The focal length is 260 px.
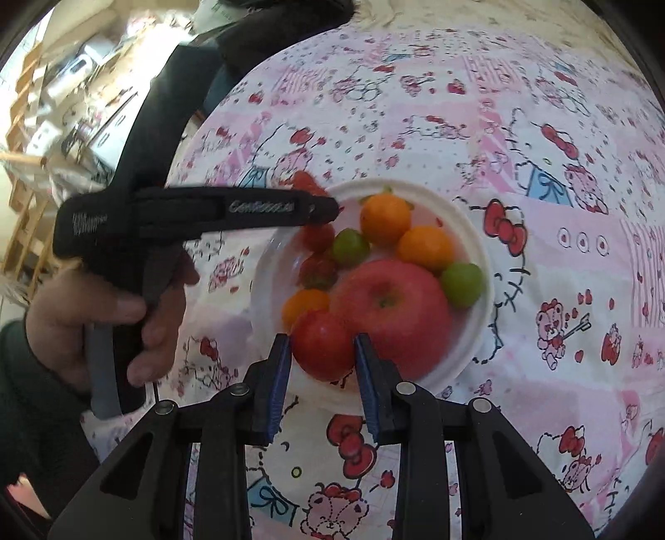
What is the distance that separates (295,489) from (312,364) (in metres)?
0.13

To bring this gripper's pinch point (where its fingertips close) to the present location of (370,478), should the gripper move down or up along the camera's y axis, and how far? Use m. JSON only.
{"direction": "down", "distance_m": 0.109}

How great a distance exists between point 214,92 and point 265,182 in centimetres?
34.2

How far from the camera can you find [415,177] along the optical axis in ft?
0.71

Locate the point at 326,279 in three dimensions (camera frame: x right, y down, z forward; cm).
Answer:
(0.3, 0.3, 20.8)

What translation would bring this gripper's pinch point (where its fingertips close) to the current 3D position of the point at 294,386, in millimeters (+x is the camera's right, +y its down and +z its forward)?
(-22, 47, 51)

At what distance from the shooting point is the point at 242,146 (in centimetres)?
32.8

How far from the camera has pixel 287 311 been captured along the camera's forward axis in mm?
193

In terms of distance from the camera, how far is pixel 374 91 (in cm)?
29.6

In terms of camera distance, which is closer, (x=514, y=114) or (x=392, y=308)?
(x=392, y=308)

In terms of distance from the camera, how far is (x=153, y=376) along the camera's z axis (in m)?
0.11

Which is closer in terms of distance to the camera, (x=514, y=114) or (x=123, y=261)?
(x=123, y=261)

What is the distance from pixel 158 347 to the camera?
0.11m

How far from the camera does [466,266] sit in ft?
0.49

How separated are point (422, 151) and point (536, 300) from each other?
175mm

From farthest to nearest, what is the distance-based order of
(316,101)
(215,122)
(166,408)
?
(215,122) → (316,101) → (166,408)

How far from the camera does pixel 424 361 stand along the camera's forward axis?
135mm

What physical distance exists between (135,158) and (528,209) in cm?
25.6

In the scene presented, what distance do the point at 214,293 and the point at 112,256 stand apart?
0.18 m

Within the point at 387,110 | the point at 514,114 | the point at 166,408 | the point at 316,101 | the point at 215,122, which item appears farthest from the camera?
the point at 215,122

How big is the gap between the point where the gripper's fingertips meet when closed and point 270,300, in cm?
11.0

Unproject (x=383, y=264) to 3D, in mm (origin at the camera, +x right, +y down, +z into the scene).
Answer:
(36, -7, 147)

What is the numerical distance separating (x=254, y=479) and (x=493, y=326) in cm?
22.3

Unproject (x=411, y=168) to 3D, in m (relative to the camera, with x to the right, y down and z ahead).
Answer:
(0.086, -0.104, 0.221)

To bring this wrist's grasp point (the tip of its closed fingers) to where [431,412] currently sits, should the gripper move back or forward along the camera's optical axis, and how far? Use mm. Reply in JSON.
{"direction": "back", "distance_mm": 64}

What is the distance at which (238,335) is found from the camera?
226mm
